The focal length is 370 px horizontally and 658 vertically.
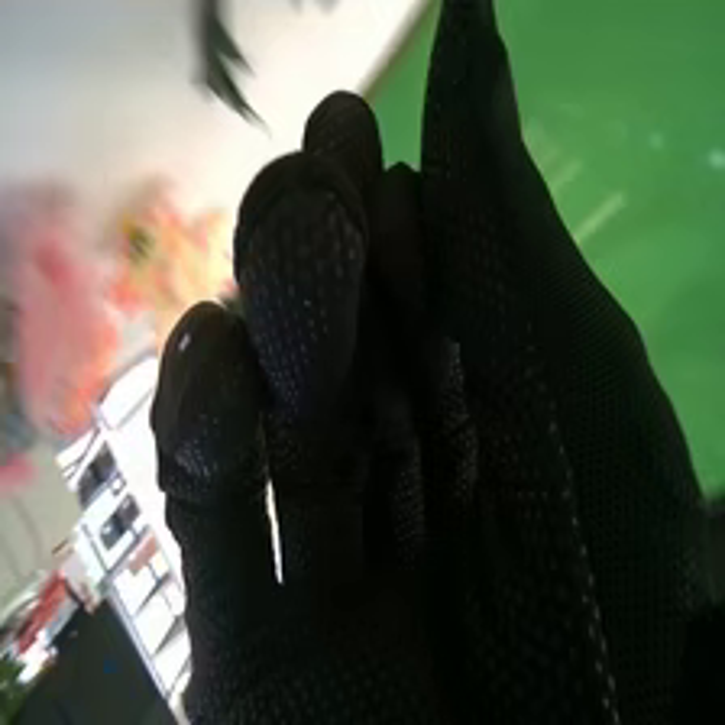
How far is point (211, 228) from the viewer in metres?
0.238

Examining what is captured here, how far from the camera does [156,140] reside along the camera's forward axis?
150 millimetres

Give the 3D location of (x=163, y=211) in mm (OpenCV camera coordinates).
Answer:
(-103, -42, 185)

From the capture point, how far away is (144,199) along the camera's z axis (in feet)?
0.540

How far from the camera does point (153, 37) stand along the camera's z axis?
0.117 meters

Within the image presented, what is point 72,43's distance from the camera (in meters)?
0.098

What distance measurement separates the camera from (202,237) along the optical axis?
0.757 ft

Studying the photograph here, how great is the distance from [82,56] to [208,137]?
0.259 ft

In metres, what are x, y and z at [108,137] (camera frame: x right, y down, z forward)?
(-0.091, -0.044, 0.127)

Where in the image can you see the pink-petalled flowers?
[63, 299]

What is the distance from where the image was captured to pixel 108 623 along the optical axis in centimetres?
69.7

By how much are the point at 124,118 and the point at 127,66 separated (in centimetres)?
1.6

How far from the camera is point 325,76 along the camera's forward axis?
246 mm
